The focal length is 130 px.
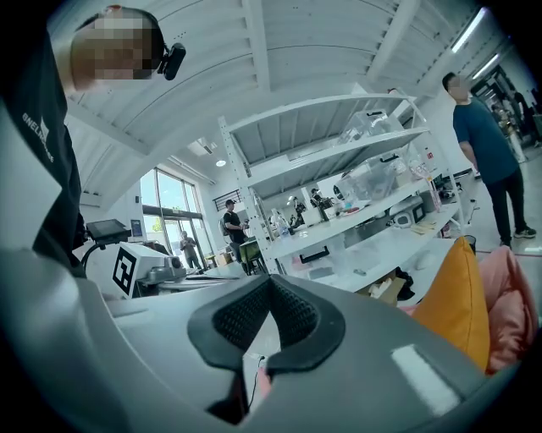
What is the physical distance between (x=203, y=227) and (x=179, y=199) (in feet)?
5.38

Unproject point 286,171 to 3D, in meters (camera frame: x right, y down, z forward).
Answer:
(0.085, -0.222, 0.690)

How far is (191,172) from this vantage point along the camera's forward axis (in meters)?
5.14

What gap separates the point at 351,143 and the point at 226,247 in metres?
5.82

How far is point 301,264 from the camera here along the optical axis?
75.4 cm

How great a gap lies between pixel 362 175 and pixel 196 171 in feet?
20.23

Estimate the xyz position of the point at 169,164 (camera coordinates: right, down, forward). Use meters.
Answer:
(-3.879, -1.785, 3.978)

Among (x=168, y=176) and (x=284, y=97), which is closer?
(x=284, y=97)

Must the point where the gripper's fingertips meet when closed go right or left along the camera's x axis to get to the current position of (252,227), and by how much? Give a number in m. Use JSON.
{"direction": "left", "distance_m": 0.091}

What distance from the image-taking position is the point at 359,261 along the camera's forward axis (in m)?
0.79

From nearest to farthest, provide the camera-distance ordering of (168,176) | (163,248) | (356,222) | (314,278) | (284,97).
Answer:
(356,222) < (314,278) < (284,97) < (163,248) < (168,176)

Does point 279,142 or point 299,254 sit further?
point 279,142

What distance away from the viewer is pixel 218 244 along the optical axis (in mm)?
5338

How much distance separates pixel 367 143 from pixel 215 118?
167.9 centimetres

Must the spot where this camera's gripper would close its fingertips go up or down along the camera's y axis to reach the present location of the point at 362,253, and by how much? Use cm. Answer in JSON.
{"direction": "down", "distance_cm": 29.3}

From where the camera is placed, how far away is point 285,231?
0.81 m

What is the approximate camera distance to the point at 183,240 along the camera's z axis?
11.325 feet

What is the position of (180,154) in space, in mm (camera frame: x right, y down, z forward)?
(-3443, -2164, 4040)

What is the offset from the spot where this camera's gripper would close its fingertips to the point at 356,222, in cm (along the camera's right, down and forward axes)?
(48.0, 1.2, 52.2)

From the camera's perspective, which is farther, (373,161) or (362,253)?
(362,253)

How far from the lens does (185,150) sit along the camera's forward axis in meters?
4.00

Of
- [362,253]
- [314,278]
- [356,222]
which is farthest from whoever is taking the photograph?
[362,253]

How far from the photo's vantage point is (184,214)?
14.797 ft

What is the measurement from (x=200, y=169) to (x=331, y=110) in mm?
6026

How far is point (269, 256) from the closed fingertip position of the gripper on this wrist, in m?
0.57

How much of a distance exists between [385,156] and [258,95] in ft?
5.16

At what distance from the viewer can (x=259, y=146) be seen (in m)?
1.07
